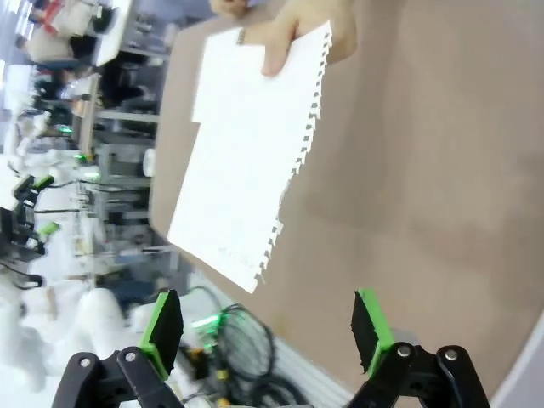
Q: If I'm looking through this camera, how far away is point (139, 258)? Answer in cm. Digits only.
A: 286.3
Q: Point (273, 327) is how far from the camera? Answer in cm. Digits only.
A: 52.9
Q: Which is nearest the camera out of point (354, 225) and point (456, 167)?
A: point (456, 167)
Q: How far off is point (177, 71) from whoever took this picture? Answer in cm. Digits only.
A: 76.8
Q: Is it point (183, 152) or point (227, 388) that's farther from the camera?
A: point (227, 388)
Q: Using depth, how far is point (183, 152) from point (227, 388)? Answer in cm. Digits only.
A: 72.0
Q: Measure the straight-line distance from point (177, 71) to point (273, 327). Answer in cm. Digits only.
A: 69.2
